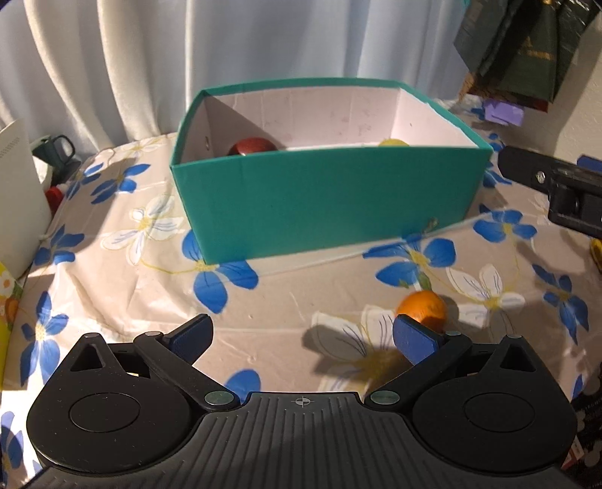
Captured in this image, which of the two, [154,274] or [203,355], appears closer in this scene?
[203,355]

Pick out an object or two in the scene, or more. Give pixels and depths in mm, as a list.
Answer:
- orange (423, 307): 185 mm
- flowered tablecloth (113, 271): 249 mm

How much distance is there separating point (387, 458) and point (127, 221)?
13.96 inches

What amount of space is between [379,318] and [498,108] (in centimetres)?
49.1

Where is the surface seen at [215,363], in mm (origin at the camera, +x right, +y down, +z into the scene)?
(-65, 87, 194)

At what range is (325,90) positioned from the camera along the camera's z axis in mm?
342

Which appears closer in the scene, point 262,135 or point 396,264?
point 396,264

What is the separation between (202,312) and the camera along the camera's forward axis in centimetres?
22.2

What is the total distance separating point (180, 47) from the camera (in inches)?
13.60

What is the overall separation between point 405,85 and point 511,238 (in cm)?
25.2

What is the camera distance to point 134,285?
238 millimetres

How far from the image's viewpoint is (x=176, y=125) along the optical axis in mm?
459

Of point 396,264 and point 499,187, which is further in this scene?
point 499,187

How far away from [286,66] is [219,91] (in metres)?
0.21

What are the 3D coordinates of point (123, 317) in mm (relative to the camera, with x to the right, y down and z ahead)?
(-161, 63, 214)

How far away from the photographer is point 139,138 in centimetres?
44.6

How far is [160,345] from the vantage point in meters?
0.08

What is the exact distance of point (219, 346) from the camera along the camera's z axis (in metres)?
0.20
